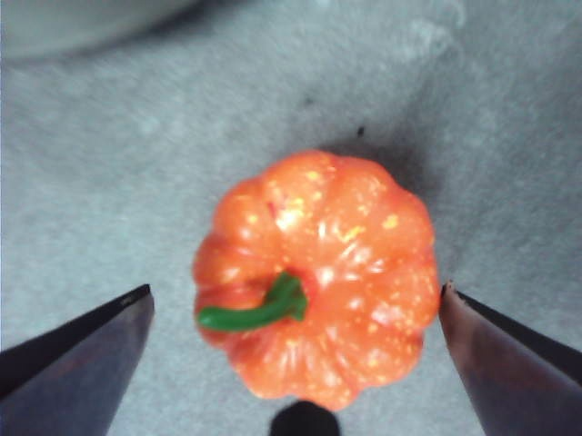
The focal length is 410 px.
Prompt: What's the z-distance of the surface at (514, 75) from the camera? In inches, please.
Response: 6.4 inches

Prompt: Okay, the surface at (227, 14) versus the surface at (137, 349): which one's closer to the camera?
Response: The surface at (137, 349)

Prompt: Find the distance between the surface at (531, 398) and the camera. In inches, please.
Response: 3.6 inches

